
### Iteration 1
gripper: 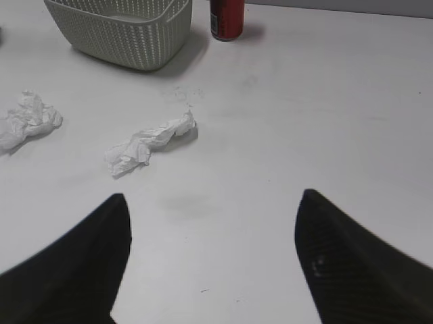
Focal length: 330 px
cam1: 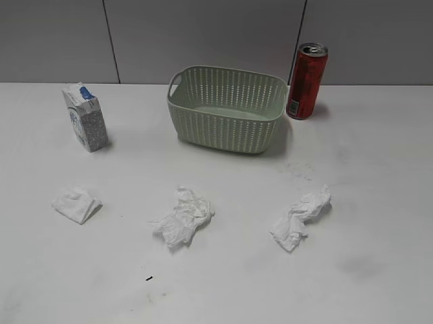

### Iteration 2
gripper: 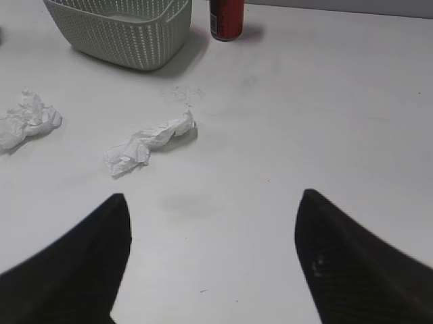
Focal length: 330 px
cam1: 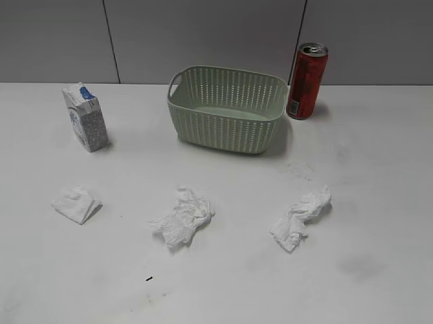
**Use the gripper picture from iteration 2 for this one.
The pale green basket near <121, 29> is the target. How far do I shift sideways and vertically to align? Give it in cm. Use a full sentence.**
You point straight at the pale green basket near <121, 29> after moving 11.7 centimetres to the left and 3.4 centimetres up.

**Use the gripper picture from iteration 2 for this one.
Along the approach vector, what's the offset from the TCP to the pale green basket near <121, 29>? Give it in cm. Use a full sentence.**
Along the gripper's pointing direction, the pale green basket near <121, 29> lies ahead of the fingertips by 37.6 centimetres.

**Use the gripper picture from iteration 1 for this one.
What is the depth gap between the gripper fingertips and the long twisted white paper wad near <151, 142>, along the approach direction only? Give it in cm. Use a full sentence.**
The approach depth from the fingertips to the long twisted white paper wad near <151, 142> is about 27.0 centimetres.

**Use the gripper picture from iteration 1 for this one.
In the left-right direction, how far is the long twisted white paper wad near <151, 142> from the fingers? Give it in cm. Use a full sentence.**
The lateral offset of the long twisted white paper wad near <151, 142> from the gripper fingertips is 7.2 centimetres to the left.

